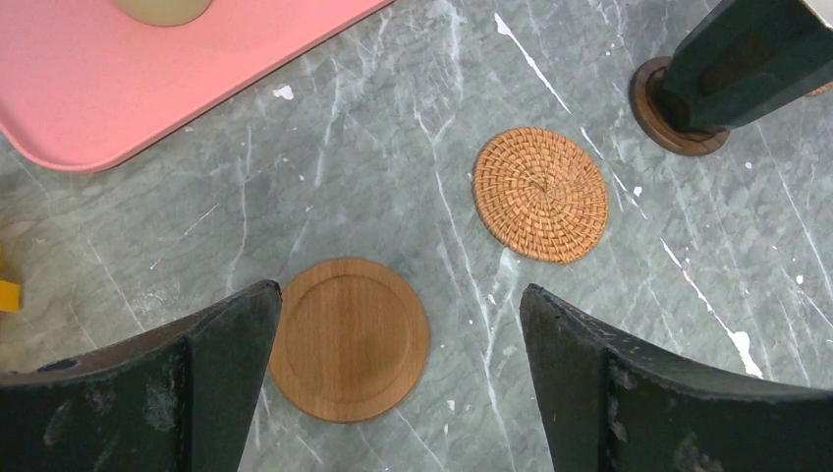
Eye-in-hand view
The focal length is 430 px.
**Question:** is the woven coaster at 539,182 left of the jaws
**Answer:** no

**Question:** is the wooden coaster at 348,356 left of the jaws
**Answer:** yes

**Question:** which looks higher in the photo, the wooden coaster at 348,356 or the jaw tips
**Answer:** the jaw tips

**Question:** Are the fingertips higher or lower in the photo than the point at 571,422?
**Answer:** higher

